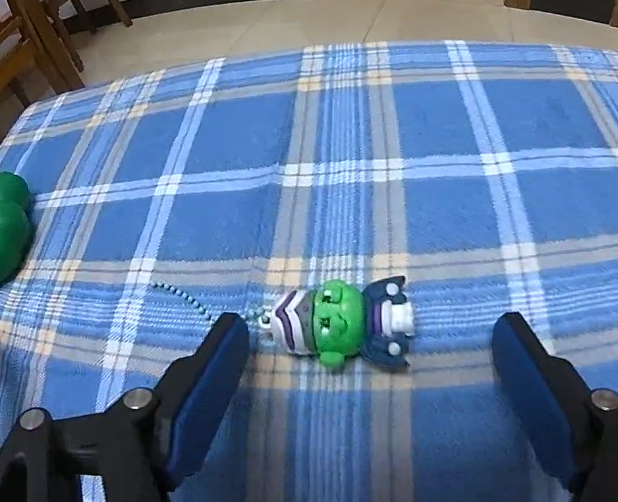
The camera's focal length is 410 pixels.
[INFO] depth reading for the blue plaid cloth at (499,217) (mm): 141
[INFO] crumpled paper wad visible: NO
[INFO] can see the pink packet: NO
